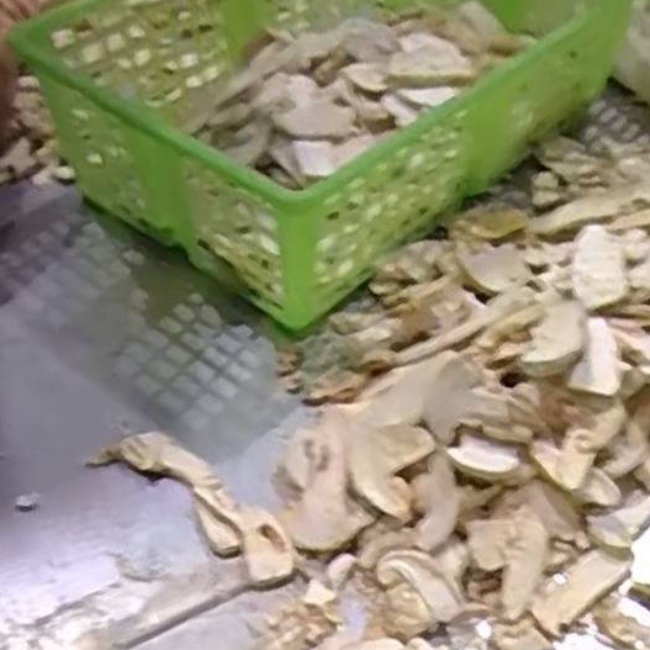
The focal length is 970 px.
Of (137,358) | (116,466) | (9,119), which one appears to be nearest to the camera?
(116,466)

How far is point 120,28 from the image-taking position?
0.626 metres

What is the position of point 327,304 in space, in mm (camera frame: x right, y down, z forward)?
(2, -11, 546)

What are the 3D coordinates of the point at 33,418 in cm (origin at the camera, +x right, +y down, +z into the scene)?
(-14.3, 4.7, 48.9)

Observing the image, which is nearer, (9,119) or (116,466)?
(116,466)

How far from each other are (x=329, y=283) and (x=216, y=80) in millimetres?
196

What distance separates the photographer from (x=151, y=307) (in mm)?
550

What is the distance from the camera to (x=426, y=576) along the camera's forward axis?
1.360 feet

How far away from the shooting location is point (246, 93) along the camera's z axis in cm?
63.1

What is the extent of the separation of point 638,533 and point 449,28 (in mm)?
391

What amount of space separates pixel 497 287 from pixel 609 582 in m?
0.192

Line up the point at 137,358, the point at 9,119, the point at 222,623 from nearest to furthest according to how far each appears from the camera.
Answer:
the point at 222,623 → the point at 137,358 → the point at 9,119

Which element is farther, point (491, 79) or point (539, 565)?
point (491, 79)

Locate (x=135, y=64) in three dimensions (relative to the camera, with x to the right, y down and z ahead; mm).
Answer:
(-121, -166, 658)

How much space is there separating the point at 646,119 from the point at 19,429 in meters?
0.484

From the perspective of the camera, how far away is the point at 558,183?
620 mm

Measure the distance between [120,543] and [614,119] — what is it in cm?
46.4

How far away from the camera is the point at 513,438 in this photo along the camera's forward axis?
43.4 cm

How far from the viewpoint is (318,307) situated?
0.545 meters

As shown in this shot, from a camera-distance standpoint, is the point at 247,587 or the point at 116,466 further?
the point at 116,466

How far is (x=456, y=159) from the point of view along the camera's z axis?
1.844ft

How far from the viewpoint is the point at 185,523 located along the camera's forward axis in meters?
0.444

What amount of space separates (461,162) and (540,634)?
28.1 cm
